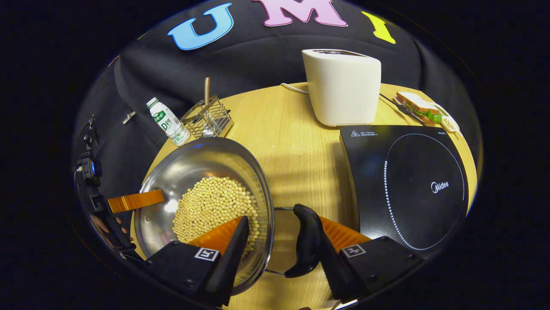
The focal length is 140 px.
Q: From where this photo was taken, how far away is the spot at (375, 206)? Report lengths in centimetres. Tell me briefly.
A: The z-distance from the camera to the spot at (375, 206) is 11.3 centimetres.
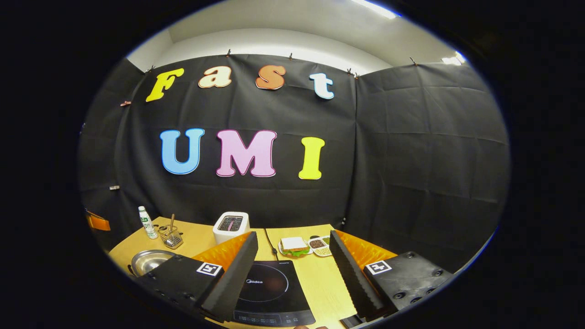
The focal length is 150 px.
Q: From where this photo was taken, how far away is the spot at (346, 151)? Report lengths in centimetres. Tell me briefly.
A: The z-distance from the camera to the spot at (346, 151) is 107.6 centimetres.
